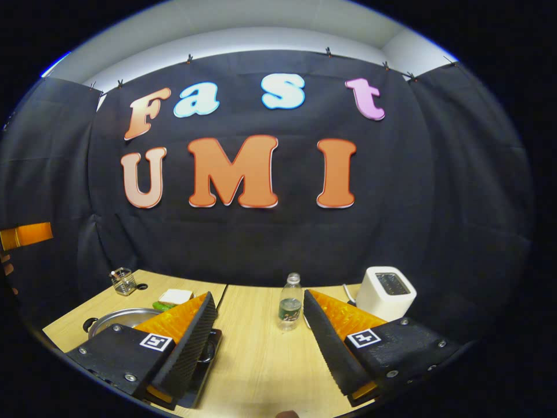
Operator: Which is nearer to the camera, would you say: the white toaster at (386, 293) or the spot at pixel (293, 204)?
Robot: white toaster at (386, 293)
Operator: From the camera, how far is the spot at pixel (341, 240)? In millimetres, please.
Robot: 725
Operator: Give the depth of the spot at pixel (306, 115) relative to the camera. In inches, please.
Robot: 26
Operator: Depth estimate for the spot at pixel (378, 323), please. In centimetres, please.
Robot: 8
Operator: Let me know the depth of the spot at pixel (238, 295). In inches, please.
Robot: 24
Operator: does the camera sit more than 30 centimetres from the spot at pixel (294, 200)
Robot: yep
